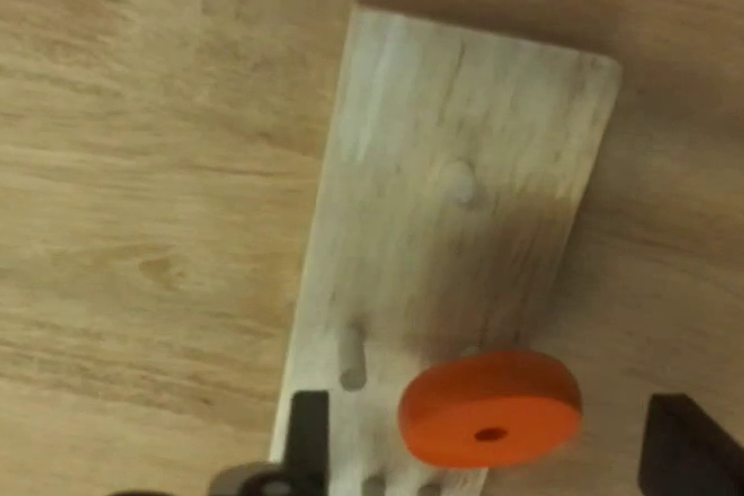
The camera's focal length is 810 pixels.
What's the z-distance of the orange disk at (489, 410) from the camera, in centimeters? 15.8
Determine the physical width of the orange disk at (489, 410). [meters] 0.036
